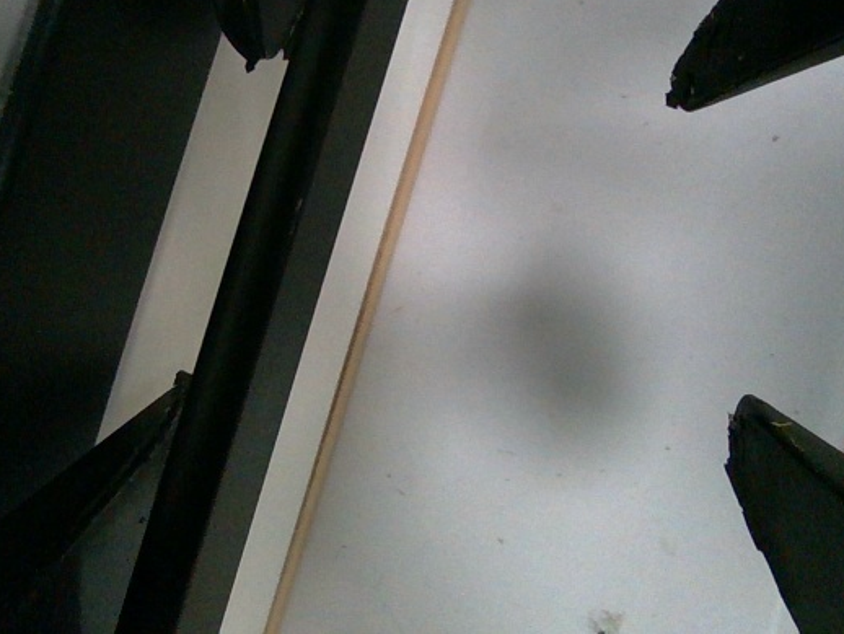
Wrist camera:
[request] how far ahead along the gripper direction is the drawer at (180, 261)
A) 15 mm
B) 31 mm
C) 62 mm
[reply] B)
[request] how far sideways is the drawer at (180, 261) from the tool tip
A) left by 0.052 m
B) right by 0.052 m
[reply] A)
